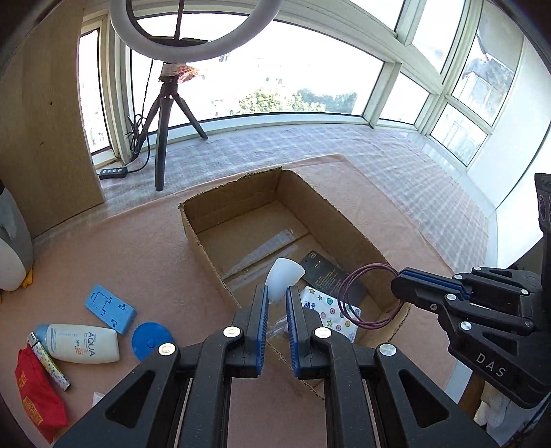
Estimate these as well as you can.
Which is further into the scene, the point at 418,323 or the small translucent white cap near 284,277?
point at 418,323
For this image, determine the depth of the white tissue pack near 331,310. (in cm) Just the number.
21.2
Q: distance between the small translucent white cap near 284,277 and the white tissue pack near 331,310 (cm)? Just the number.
11.9
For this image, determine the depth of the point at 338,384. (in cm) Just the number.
5.2
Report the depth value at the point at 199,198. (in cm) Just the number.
24.1
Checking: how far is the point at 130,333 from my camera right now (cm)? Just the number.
18.1
